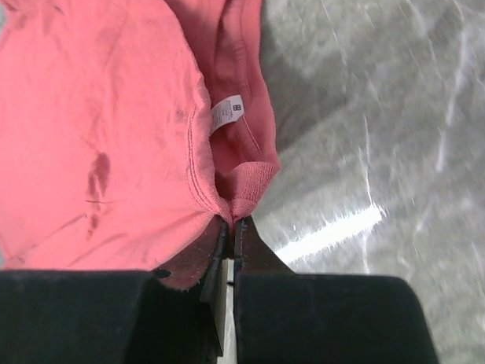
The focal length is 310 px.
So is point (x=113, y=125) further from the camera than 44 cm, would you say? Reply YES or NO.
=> NO.
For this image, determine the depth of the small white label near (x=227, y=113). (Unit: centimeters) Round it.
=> 21 cm.
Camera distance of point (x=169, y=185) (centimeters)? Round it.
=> 27 cm.
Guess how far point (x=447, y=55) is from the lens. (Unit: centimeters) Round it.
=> 18 cm.
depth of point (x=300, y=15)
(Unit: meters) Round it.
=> 0.21 m.
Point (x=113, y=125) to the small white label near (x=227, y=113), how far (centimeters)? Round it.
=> 16 cm.
